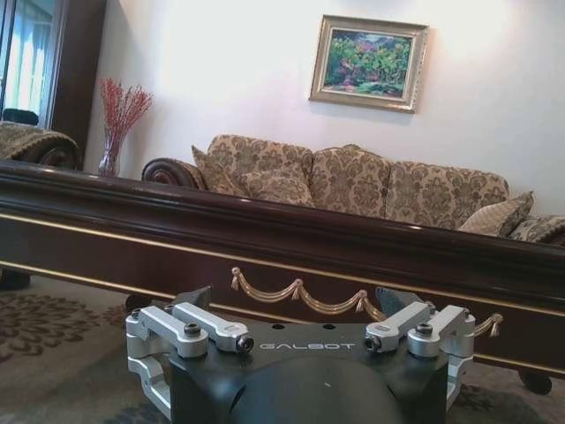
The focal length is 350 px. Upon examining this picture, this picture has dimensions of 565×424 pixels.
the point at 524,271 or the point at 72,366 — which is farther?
the point at 72,366

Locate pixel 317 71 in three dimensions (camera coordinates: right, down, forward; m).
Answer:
(0.290, -1.051, 2.525)

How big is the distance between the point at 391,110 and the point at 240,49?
3.988 ft

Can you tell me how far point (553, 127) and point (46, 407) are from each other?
9.933 ft

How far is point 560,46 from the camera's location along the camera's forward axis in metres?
2.327

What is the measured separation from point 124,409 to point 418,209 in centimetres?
187.8

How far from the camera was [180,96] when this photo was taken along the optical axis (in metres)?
2.654

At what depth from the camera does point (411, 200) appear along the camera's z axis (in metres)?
2.129

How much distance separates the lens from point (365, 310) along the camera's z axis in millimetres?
556

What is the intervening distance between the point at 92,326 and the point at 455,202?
1999 millimetres

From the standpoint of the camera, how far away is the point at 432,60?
243.3 cm

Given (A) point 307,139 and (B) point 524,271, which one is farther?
(A) point 307,139

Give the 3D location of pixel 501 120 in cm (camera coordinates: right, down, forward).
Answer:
(155.5, -65.6, 236.9)

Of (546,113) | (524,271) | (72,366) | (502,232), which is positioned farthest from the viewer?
(546,113)

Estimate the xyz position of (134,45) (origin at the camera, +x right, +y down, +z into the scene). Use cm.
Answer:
(-113.0, -133.8, 269.8)

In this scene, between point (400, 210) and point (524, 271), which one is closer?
point (524, 271)

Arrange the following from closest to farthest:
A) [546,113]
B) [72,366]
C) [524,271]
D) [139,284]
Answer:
[524,271]
[139,284]
[72,366]
[546,113]

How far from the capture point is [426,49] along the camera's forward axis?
2.437 metres

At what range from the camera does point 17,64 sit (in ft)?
7.936

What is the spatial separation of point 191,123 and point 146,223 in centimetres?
221.5

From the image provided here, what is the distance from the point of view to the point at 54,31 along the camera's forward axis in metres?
2.357

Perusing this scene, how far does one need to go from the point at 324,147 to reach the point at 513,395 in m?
1.838

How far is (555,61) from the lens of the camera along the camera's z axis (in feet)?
7.641
